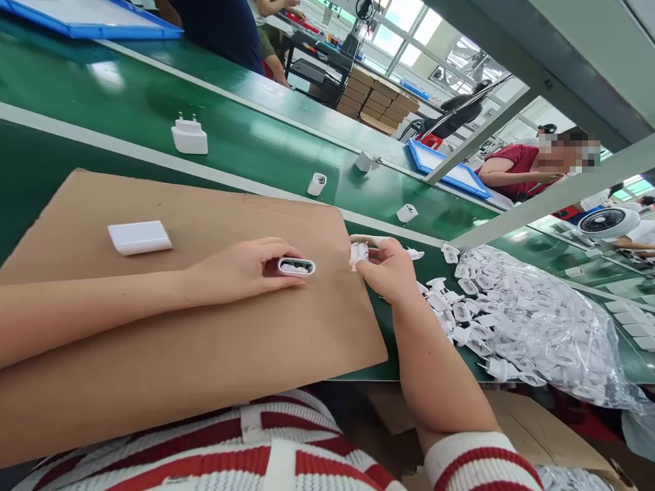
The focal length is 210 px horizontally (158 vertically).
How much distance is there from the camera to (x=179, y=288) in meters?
0.217

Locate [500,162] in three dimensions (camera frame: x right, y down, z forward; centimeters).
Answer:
(94.4, -60.0, 104.3)

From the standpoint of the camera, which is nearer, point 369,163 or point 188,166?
point 188,166

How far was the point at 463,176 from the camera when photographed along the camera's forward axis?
109.9 cm

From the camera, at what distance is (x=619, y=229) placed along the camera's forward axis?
43.78 inches

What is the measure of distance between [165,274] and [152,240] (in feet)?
0.278

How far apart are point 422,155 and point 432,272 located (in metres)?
0.765

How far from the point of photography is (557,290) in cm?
45.9

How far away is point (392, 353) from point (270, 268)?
0.772ft

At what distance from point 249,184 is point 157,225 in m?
0.188

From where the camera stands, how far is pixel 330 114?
2.958 ft

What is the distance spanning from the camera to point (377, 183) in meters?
0.678

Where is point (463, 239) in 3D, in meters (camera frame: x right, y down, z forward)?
(0.365, -0.021, 0.524)

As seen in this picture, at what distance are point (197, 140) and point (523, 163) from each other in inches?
58.69

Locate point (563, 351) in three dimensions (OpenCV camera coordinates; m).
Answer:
(0.435, 0.258, 0.331)

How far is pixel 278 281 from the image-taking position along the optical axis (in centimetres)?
27.4

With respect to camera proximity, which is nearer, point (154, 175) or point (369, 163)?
point (154, 175)

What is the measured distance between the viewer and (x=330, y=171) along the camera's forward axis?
59.1 centimetres

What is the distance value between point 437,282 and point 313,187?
371 mm

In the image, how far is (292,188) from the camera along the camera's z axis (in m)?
0.510
